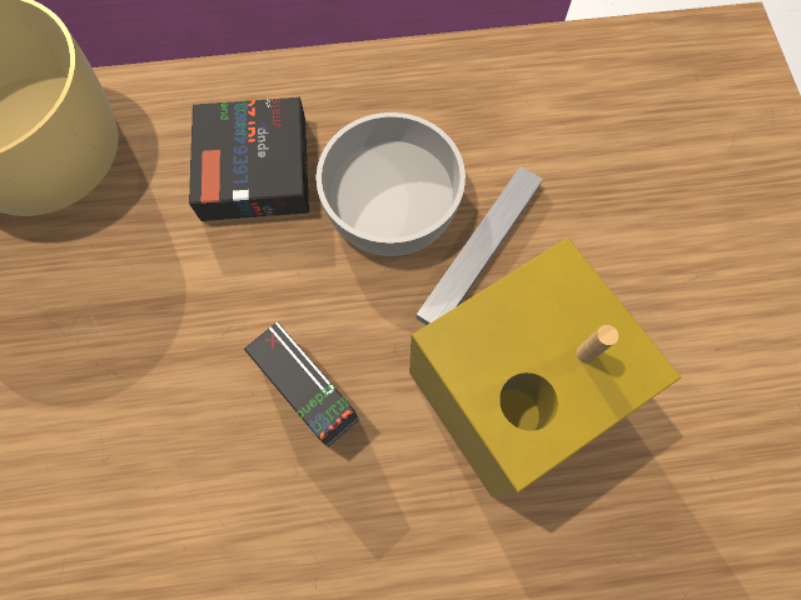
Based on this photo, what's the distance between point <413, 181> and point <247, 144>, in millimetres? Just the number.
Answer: 93
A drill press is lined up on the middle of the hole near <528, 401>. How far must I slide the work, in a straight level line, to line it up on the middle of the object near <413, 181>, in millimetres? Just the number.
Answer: 137
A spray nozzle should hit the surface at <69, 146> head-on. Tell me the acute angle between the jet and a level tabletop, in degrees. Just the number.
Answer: 3
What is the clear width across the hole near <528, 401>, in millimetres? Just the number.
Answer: 22
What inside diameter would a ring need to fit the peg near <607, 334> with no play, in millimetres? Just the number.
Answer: 7
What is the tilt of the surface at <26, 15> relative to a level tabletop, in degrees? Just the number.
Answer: 89
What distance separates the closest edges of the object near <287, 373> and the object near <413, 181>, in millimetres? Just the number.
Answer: 58
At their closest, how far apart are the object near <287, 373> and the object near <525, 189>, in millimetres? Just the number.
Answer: 56
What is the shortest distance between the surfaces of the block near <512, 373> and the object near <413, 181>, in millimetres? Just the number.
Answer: 50
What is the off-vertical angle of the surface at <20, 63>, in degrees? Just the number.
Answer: 9
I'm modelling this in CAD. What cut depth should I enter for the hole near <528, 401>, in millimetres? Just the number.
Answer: 34
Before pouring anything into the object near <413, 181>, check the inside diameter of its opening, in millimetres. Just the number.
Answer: 72
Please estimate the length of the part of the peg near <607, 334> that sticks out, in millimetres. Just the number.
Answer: 27
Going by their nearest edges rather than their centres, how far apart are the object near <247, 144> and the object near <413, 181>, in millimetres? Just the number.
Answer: 8
